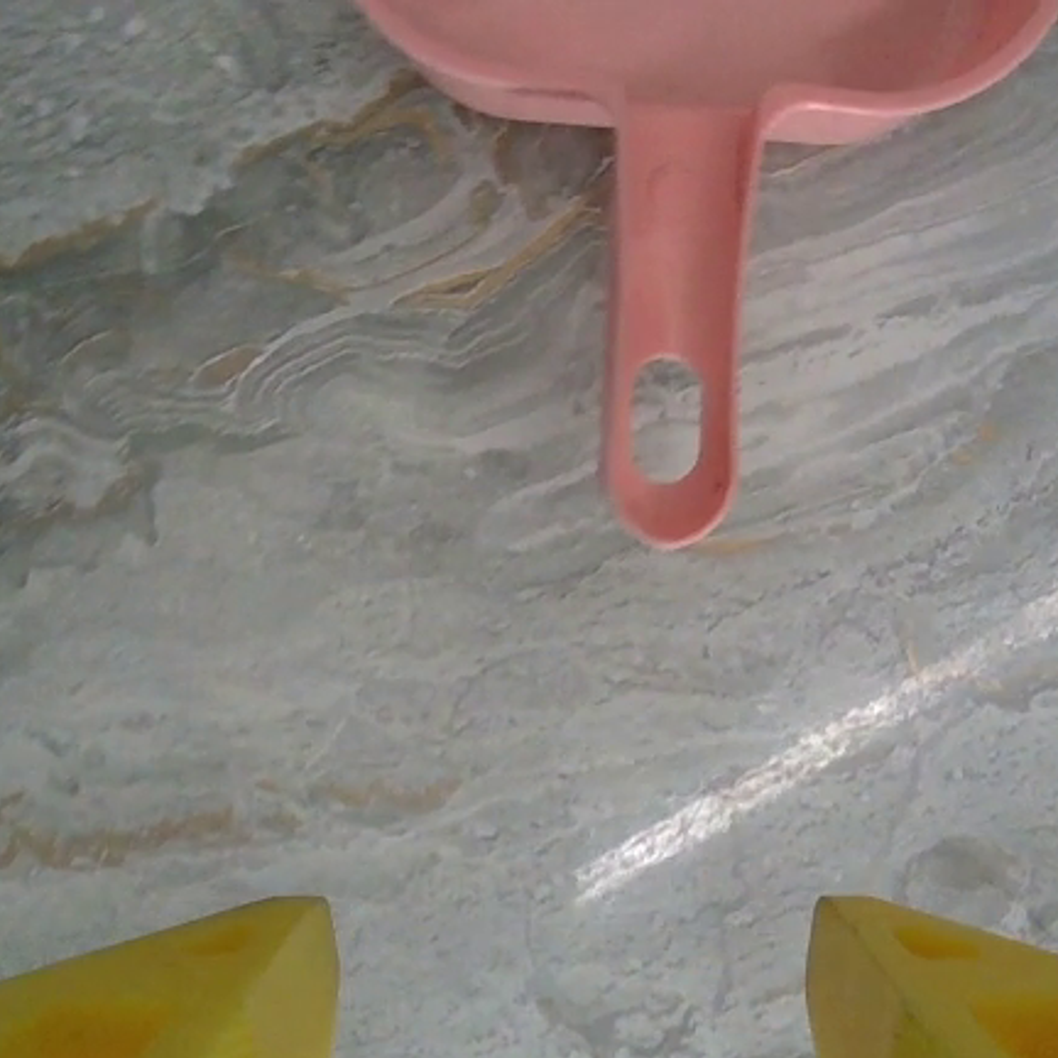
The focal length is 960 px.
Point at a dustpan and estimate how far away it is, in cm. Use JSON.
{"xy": [696, 79], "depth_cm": 19.8}
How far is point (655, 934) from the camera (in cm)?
23.8
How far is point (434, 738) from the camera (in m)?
0.226
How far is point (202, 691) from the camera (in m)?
0.222
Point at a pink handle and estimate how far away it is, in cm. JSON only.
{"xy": [684, 160], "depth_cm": 17.9}
